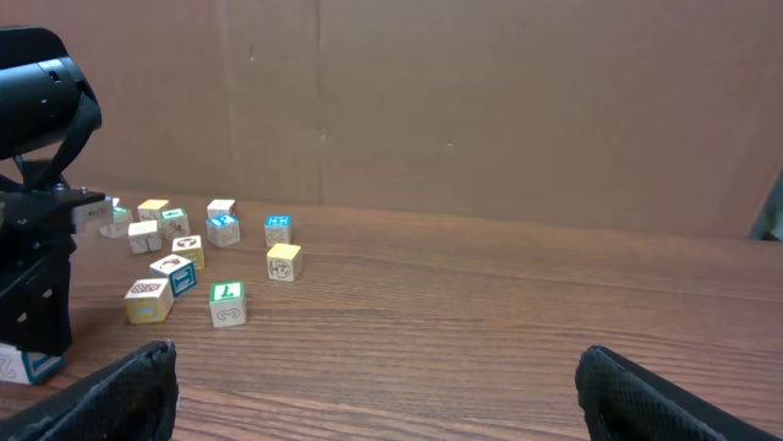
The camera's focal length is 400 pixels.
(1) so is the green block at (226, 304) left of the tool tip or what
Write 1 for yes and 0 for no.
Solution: 1
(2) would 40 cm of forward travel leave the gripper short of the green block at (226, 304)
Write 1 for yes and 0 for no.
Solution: 0
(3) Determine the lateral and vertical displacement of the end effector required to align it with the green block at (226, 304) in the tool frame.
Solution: 15.2 cm to the left; 15.4 cm down
